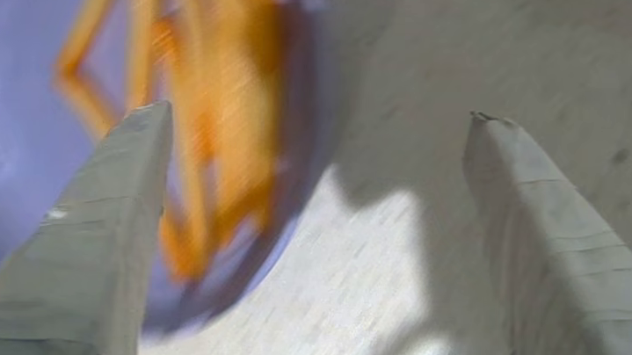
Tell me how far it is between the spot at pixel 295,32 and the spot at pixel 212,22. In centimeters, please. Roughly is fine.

3 cm

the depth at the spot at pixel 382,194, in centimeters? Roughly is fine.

18 cm

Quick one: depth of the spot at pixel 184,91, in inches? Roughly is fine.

8 in

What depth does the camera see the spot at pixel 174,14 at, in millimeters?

184 mm

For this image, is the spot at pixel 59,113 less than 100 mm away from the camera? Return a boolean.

False

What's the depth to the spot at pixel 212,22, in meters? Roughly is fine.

0.18 m

